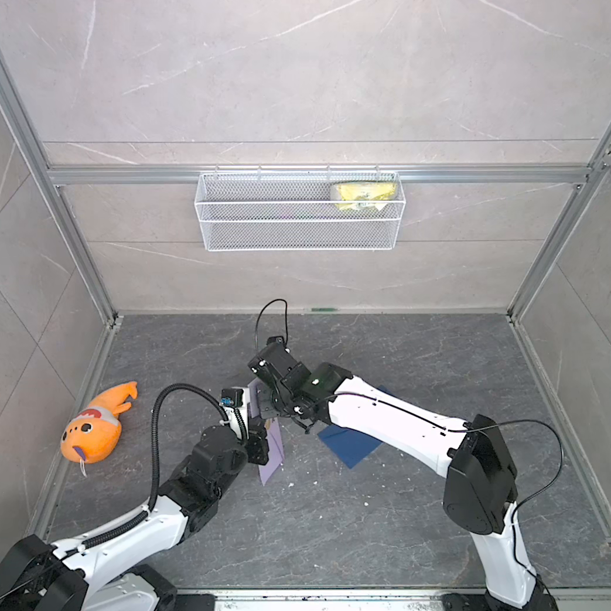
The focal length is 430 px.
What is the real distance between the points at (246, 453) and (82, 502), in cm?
41.3
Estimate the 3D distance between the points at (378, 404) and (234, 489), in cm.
46.1
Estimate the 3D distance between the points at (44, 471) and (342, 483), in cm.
67.9
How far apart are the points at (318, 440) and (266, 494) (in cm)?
16.9
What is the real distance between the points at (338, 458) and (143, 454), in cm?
43.5
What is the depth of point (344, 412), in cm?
59.1
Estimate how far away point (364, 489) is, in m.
0.904
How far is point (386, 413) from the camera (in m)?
0.562
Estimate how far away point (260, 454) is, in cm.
75.2
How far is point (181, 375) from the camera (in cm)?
109.6
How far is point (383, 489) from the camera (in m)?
0.903
